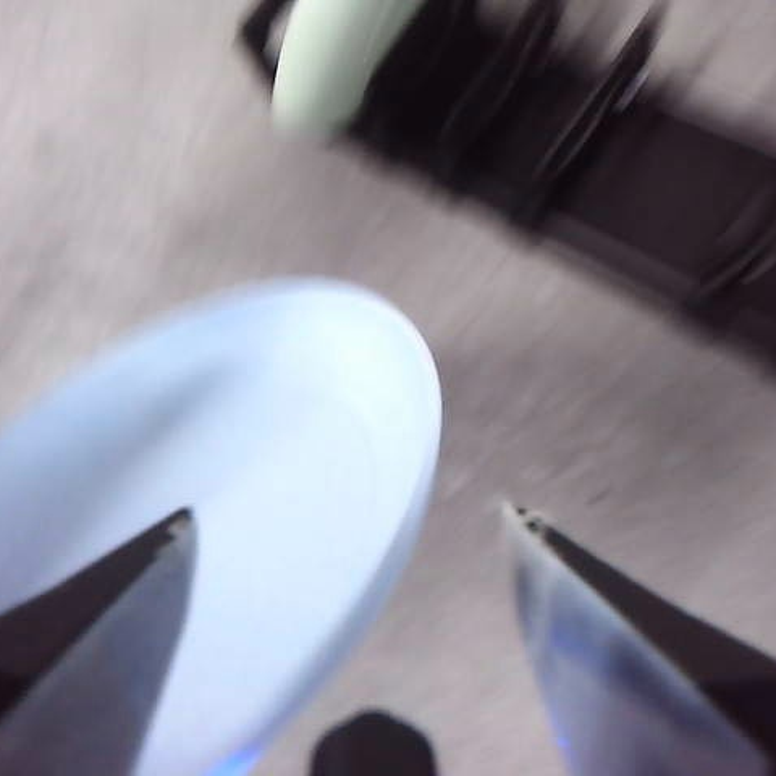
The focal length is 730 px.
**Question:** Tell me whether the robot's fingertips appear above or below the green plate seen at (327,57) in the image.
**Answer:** Below

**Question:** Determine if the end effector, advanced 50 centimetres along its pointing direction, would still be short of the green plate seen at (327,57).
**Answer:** No

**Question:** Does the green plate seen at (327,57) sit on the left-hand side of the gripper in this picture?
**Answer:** Yes

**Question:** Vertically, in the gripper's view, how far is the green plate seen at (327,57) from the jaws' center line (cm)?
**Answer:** Up: 9.3 centimetres

